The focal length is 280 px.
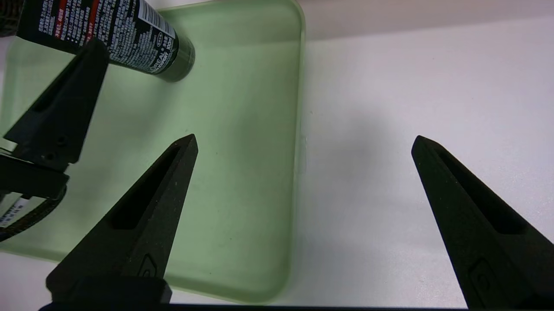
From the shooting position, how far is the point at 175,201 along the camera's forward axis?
0.098m

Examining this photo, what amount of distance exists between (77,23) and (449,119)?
0.890 ft

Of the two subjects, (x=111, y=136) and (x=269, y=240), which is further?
(x=111, y=136)

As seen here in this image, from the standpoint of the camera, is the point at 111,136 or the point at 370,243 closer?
the point at 370,243

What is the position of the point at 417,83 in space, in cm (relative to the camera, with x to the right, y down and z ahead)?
(11.0, -6.1, 22.4)

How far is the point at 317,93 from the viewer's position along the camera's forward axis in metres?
0.246

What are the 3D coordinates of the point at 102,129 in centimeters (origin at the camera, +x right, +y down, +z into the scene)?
(-19.4, -3.3, 30.7)

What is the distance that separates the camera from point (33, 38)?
0.170 meters

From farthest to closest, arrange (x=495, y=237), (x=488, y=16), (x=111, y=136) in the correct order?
(x=111, y=136) > (x=488, y=16) > (x=495, y=237)

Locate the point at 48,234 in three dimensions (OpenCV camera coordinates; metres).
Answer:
(-0.258, 0.085, 0.312)

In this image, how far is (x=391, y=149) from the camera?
0.223 m

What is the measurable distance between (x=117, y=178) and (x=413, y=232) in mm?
285

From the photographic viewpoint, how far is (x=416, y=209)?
21.3 centimetres

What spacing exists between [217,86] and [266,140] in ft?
0.246

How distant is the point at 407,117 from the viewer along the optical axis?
223 millimetres

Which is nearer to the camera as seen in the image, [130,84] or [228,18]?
[228,18]

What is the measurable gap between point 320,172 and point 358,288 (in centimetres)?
9.6

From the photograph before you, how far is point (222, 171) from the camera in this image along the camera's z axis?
0.261m

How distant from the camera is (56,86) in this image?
16.4cm

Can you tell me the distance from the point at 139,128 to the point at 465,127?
29.8 centimetres

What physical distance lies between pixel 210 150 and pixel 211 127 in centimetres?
2.2

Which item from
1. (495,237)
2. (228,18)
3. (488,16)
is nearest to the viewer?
(495,237)

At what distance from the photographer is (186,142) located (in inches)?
4.40
